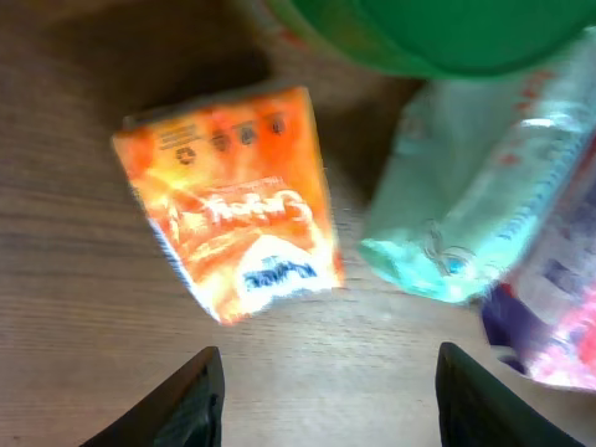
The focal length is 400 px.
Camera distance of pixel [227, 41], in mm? 130
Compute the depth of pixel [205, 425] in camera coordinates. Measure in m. 0.084
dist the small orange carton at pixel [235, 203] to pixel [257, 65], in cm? 4.8
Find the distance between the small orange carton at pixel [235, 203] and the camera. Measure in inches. 4.9
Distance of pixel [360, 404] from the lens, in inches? 8.8
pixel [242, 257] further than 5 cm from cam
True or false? true
